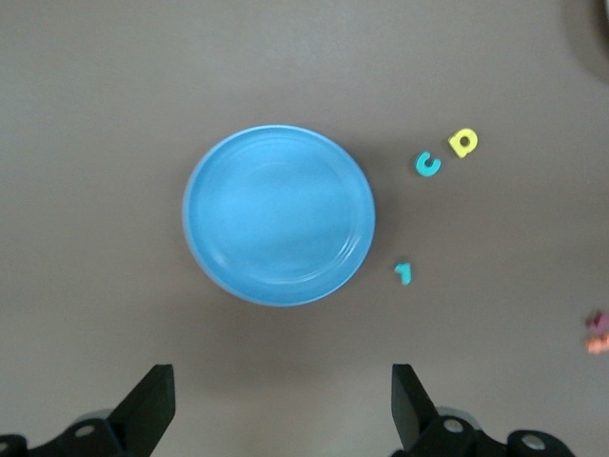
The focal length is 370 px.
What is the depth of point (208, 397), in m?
0.490
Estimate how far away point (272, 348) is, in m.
0.465
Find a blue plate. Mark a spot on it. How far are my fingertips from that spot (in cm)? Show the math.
Where the fingertips would meet: pixel (284, 372), depth ≈ 16.4 cm
Blue plate: pixel (278, 214), depth ≈ 40.0 cm
Ahead = object depth − fingertip depth = 40.0 − 16.4 = 23.6 cm
Right of the fingertips ≈ -2.1 cm
Down from the fingertips ≈ -8.2 cm
Total distance = √(ahead² + right² + down²) = √(23.6² + (-2.1)² + (-8.2)²) = 25.1 cm
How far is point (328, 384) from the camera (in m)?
0.484
